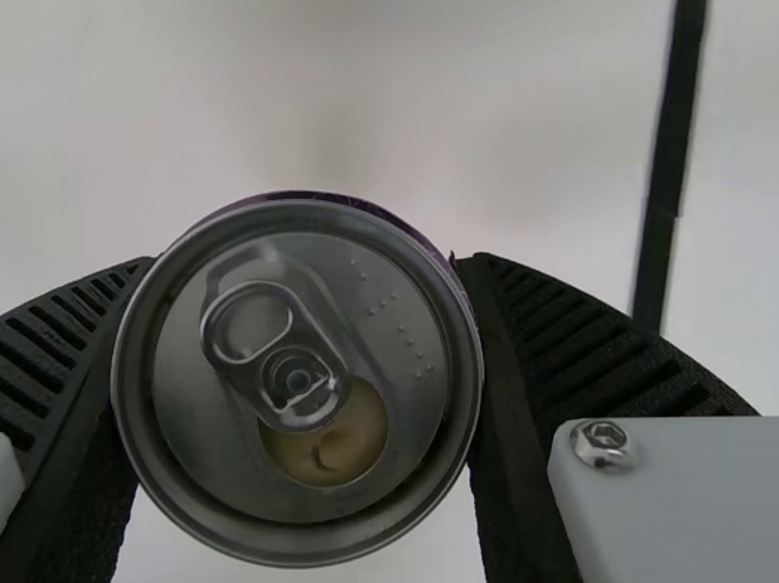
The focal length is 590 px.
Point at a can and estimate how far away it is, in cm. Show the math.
Pixel: (298, 383)
Opposite edges: (272, 564), (321, 193)
Span in pixels = √((321 − 272)² + (564 − 193)²) = 374 px
Real span ≈ 5.5 cm
Depth = focal length × real span ÷ span in pixels = 590 × 5.5 ÷ 374 = 8.7 cm
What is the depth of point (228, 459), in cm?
8.8
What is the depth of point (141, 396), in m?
0.087
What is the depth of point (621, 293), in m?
0.311
